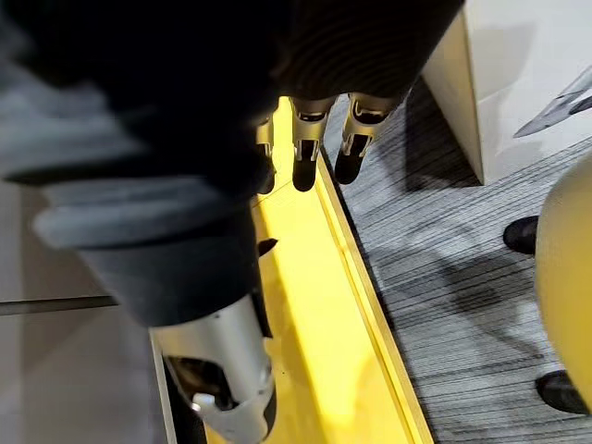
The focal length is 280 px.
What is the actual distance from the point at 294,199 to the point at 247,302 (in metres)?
0.428

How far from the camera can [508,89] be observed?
8.66 inches

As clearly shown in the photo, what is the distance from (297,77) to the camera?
0.073 metres

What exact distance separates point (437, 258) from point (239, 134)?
574 mm

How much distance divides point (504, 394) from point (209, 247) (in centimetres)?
62.9

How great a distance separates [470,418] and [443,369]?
0.088m

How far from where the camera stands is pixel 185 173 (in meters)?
0.053

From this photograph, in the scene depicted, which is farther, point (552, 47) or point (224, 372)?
point (552, 47)

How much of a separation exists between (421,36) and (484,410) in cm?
64.1

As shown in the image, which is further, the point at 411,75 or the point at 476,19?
the point at 476,19

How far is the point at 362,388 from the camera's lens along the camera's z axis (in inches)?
16.45

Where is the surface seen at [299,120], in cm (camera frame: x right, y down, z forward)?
(0.5, -5.2, 13.1)

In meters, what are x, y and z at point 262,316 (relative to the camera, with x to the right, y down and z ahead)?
(-0.008, 0.025, 0.082)

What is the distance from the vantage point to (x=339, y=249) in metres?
0.459

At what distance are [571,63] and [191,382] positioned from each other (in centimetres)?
33.0

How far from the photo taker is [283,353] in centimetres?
48.4

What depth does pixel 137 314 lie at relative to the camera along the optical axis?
0.067 metres

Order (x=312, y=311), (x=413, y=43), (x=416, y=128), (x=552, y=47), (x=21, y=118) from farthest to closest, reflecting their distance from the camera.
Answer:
(x=416, y=128), (x=312, y=311), (x=552, y=47), (x=413, y=43), (x=21, y=118)

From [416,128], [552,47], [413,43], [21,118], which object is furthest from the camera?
[416,128]

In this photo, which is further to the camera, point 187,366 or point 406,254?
point 406,254

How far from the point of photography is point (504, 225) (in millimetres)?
478

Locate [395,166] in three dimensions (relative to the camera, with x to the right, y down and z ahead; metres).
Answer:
(0.227, -0.138, 0.592)

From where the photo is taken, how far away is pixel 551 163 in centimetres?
43.9
